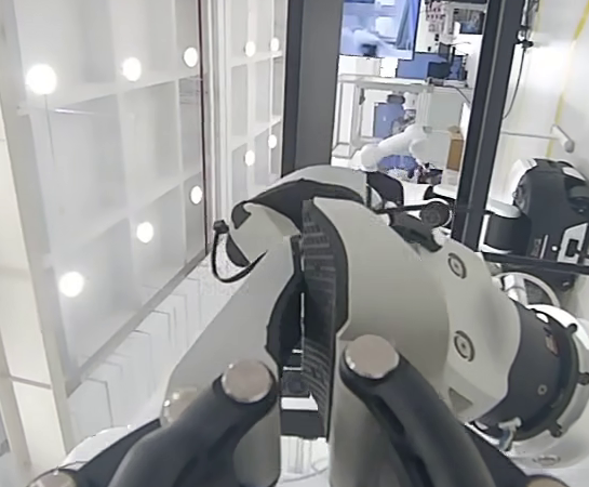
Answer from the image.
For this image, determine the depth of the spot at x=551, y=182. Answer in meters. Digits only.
2.08
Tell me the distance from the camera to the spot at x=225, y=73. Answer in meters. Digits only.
4.47
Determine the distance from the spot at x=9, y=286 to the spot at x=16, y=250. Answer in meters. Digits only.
0.22
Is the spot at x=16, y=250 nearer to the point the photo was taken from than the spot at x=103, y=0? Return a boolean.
true
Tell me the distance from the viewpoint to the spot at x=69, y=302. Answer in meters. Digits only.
3.70
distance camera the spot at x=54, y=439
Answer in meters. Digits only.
3.28
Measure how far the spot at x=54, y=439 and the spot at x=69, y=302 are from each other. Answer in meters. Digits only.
0.88
